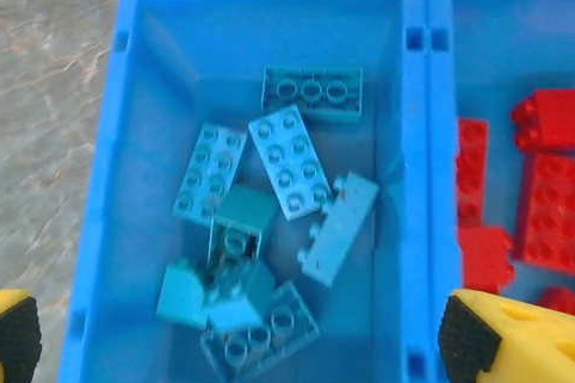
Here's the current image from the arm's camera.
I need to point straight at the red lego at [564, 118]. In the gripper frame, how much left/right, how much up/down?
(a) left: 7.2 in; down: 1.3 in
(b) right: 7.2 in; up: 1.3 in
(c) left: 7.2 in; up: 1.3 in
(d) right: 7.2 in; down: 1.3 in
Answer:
(d) right: 7.2 in; down: 1.3 in
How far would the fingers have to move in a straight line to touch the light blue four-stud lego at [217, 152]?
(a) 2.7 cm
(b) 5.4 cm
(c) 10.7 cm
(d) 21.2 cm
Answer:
(d) 21.2 cm
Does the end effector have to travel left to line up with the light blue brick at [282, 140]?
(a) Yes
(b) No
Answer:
(b) No
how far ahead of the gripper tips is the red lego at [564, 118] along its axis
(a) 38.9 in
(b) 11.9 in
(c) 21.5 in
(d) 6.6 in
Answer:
(d) 6.6 in
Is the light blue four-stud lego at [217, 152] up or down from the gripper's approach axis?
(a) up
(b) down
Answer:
(b) down
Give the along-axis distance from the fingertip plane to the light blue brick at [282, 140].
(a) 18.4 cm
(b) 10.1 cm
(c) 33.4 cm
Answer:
(a) 18.4 cm
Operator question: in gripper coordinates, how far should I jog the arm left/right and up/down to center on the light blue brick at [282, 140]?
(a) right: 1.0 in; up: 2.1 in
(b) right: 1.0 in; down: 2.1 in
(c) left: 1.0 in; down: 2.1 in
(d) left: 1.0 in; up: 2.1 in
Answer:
(b) right: 1.0 in; down: 2.1 in
